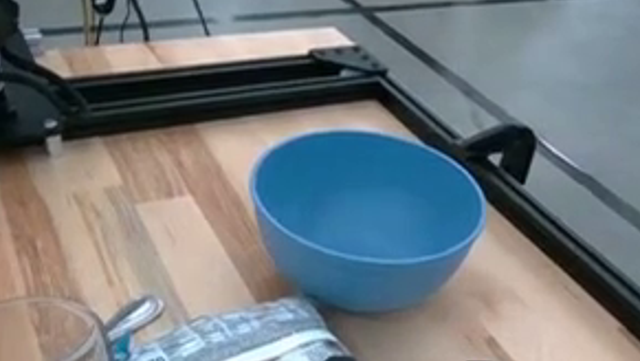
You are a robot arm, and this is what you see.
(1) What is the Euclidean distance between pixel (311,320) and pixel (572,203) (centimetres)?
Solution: About 212.4 centimetres.
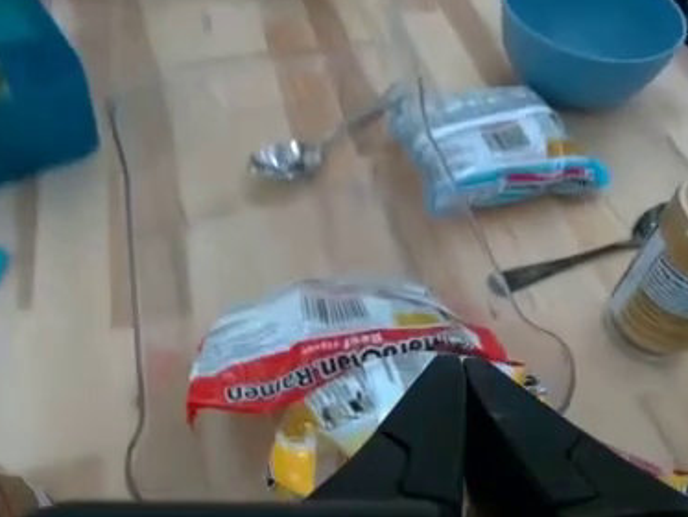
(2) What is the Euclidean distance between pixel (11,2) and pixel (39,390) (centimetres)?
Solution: About 33.5 centimetres.
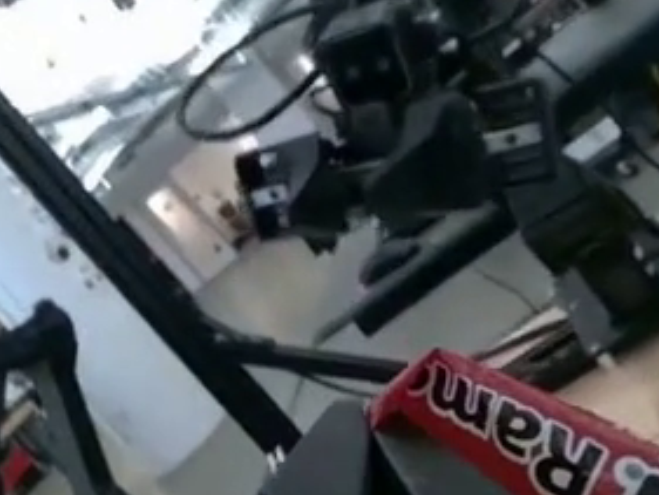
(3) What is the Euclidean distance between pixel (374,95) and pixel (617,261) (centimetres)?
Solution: About 35.6 centimetres.
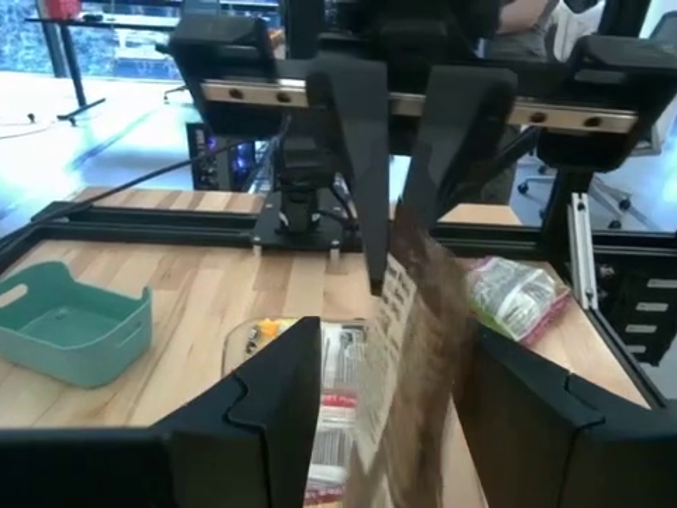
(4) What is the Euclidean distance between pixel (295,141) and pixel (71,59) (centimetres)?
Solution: About 472.8 centimetres.
